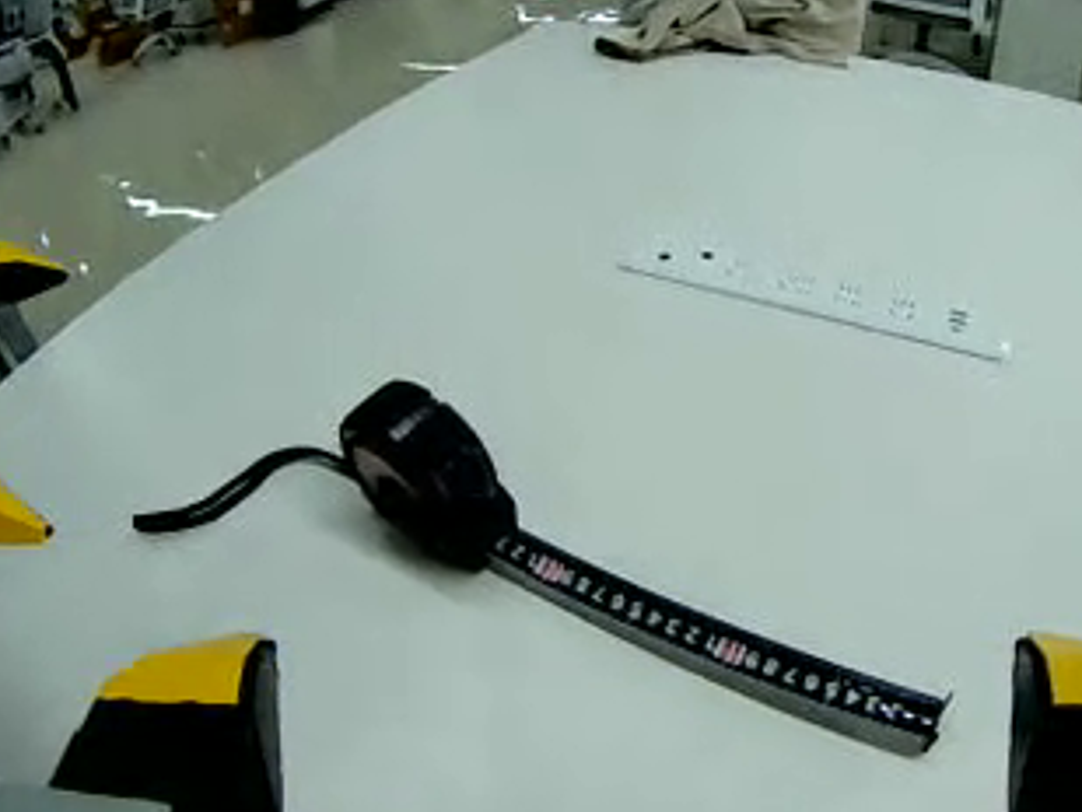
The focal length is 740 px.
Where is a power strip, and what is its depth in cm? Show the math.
Position in the image: (712, 267)
Endpoints: (638, 249), (1006, 339)
Size in the image = sqrt((1006 - 638)^2 + (339 - 249)^2) = 379 px
Actual size ≈ 29.4 cm
Depth = focal length * actual size / size in the image = 740 * 29.4 / 379 = 57.4 cm
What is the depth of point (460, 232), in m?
0.628
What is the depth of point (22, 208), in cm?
244.7
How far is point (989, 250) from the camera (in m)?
0.589
